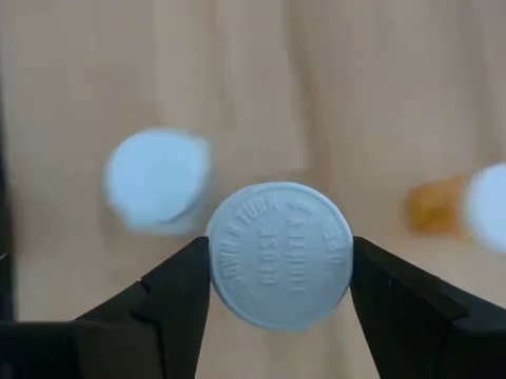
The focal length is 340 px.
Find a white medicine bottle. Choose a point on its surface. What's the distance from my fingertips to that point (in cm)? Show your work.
Where the fingertips would meet: pixel (285, 249), depth ≈ 10.9 cm
White medicine bottle: pixel (278, 256), depth ≈ 9.4 cm
Forward = object depth − fingertip depth = 9.4 − 10.9 = -1.5 cm
Right of the fingertips ≈ -0.3 cm
Down from the fingertips ≈ -0.1 cm
Total distance = √(forward² + right² + down²) = √((-1.5)² + (-0.3)² + (-0.1)²) = 1.5 cm
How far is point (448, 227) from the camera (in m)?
0.19
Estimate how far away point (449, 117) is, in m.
0.24
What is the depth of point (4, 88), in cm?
22.2
